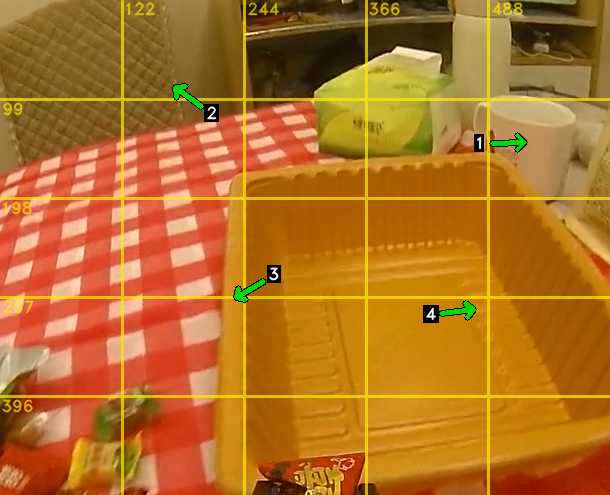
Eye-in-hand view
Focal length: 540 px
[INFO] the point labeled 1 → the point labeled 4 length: 7.1 in
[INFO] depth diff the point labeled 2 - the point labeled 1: 32.4 in
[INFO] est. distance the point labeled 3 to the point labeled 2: 43.3 in
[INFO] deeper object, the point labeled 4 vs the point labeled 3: the point labeled 4
